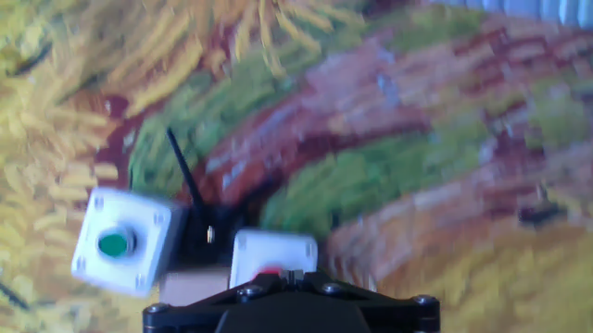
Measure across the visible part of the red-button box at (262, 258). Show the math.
Real size ≈ 7.2 cm
Edge pixels: (232, 258), (317, 258)
Apparent size = 317 - 232 = 85 px
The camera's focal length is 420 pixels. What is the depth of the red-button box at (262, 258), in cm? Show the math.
Depth = focal length · real size / apparent size = 420 · 7.2 / 85 = 35.6 cm
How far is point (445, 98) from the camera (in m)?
0.427
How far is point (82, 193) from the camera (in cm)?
42.7
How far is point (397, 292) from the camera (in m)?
0.420
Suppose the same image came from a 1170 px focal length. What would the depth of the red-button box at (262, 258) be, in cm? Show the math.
Depth = focal length · real size / apparent size = 1170 · 7.2 / 85 = 99.1 cm
